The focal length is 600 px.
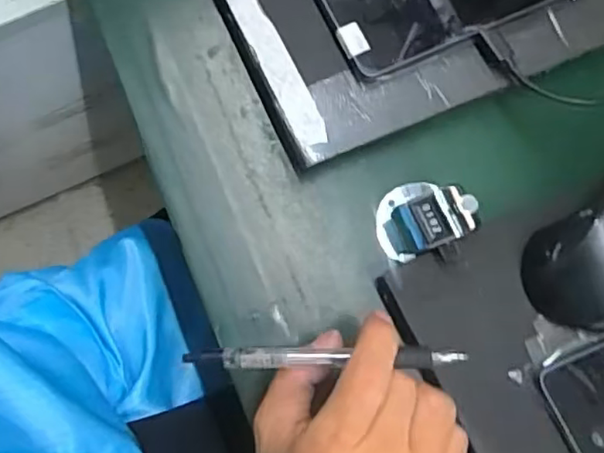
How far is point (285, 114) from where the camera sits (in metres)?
0.382

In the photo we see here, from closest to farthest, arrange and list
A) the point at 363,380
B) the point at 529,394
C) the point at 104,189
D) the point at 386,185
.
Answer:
the point at 363,380, the point at 529,394, the point at 386,185, the point at 104,189

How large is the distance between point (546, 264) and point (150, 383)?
13.01 inches

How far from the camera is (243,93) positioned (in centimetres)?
40.8

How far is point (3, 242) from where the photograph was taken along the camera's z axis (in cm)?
97.9

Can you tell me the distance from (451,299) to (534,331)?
46 millimetres

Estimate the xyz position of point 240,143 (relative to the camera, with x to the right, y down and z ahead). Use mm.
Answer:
(-42, -57, 402)

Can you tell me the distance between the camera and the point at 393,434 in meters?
0.301

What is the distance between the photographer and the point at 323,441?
0.964 ft

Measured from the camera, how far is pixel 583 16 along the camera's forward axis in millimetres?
409

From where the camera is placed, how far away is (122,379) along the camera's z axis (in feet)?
1.684

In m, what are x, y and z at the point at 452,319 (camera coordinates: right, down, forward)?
(0.086, 0.053, 0.380)

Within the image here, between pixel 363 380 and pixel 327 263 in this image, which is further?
pixel 327 263

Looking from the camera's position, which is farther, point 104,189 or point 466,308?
point 104,189

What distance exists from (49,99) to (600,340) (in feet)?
2.007

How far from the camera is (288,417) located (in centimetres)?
33.0

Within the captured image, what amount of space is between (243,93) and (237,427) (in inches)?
12.52

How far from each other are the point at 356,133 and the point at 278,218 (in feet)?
0.246

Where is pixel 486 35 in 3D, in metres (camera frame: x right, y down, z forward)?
(0.114, -0.121, 0.389)

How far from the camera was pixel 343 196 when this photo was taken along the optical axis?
1.341 ft

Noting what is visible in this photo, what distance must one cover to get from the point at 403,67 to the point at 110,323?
345 millimetres

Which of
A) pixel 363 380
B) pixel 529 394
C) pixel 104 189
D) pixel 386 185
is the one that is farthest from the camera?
pixel 104 189
